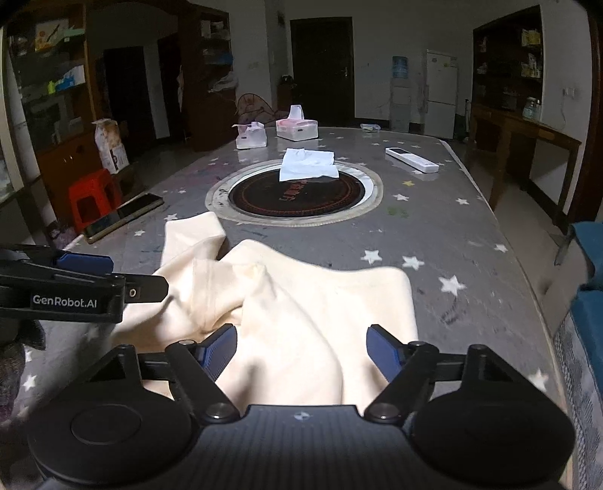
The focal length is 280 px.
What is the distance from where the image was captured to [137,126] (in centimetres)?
367.8

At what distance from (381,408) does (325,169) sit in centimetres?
52.9

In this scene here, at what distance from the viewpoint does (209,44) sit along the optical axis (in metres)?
2.777

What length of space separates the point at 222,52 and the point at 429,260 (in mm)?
4281

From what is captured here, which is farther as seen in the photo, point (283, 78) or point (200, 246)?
point (283, 78)

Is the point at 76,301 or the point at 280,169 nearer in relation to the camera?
the point at 76,301

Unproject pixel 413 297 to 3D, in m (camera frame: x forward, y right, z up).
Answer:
(0.249, 0.106, -0.035)

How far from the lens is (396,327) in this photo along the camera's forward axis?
0.201 m

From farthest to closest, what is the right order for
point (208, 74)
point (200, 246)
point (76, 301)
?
point (208, 74) > point (200, 246) > point (76, 301)

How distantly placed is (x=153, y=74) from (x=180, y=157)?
77.65 inches

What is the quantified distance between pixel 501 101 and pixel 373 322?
13.369 feet

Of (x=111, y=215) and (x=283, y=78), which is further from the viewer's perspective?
(x=283, y=78)

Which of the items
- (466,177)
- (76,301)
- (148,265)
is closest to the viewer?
(76,301)

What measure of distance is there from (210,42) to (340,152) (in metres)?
3.676

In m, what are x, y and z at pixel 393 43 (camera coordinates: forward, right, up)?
(3.263, 1.457, 3.450)

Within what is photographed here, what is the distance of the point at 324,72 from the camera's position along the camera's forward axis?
152.35 inches

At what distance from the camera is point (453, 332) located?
21.2cm

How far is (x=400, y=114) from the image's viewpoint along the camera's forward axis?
3.869m

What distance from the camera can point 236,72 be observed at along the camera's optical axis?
11.208ft

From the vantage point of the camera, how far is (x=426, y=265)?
286mm

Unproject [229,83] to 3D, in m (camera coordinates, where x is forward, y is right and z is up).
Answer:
(3.403, -1.053, 2.584)

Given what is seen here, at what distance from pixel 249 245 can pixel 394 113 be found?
457.4 cm

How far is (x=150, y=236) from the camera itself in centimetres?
37.2
